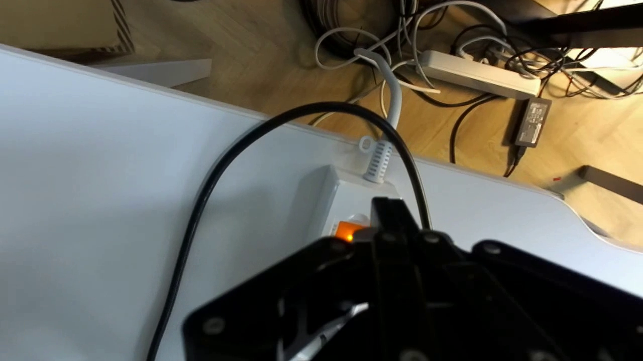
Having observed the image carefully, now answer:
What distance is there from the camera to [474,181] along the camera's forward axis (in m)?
0.292

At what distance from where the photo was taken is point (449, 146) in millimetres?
1062

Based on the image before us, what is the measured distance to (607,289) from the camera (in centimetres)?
10.1

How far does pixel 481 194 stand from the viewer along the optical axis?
29.7 cm

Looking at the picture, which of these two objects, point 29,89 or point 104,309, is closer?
point 29,89

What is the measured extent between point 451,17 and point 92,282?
3.165 ft

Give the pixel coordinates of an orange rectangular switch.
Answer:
[346, 229]

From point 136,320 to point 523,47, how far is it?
3.378ft

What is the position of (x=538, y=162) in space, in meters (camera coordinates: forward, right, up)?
(1.102, 0.642, 0.059)

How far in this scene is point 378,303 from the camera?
0.287 ft

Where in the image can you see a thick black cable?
[329,107]

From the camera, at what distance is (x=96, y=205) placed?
277mm

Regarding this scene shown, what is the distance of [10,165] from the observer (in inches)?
10.37

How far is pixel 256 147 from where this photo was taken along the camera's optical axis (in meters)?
0.271

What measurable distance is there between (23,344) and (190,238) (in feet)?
0.576

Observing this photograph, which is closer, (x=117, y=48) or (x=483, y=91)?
(x=117, y=48)

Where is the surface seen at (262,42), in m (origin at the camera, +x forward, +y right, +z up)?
(0.945, -0.158, 0.359)

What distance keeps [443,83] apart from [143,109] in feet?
2.954

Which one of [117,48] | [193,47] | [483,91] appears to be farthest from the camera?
[483,91]
